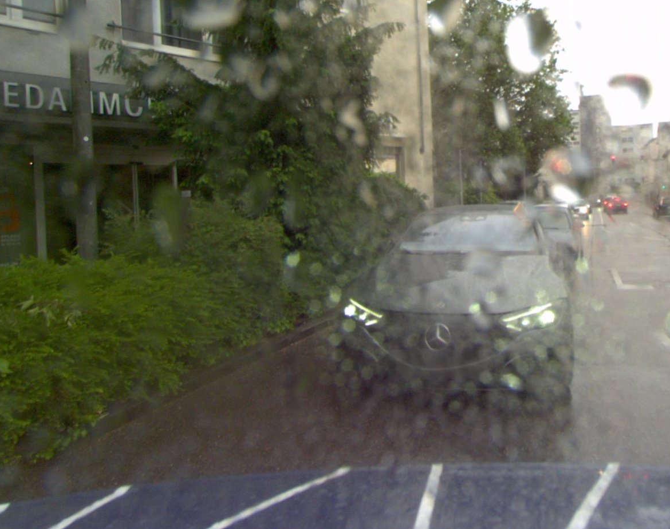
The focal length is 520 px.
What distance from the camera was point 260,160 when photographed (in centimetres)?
671

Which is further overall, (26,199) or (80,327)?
(26,199)

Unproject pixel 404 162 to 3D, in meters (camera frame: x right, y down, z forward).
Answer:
(2.46, -3.44, 17.26)

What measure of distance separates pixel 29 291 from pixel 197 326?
3.99 ft

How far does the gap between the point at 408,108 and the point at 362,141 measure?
10.3m

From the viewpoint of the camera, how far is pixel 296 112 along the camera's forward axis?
299 inches

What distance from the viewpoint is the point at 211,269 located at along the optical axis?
5.75m

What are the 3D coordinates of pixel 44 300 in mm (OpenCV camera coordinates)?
(-2007, 224, 4326)

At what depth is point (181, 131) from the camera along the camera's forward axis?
704 cm

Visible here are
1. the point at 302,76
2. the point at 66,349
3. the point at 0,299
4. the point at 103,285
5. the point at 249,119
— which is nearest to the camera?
the point at 66,349

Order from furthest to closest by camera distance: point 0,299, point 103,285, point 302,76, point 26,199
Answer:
point 26,199 → point 302,76 → point 103,285 → point 0,299

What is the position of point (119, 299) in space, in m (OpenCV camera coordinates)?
(-1.64, 0.25, 4.68)

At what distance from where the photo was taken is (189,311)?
509cm

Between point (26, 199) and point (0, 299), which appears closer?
point (0, 299)

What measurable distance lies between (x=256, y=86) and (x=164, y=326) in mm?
3442

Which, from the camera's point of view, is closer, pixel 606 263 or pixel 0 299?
pixel 0 299

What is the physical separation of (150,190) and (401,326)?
49.8 ft

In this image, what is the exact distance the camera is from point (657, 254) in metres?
13.7

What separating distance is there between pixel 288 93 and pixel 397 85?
1130 centimetres

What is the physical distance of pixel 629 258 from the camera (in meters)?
13.0

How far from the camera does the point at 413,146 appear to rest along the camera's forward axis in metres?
17.3

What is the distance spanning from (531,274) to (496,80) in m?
26.6

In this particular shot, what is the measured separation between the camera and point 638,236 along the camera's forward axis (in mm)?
19517
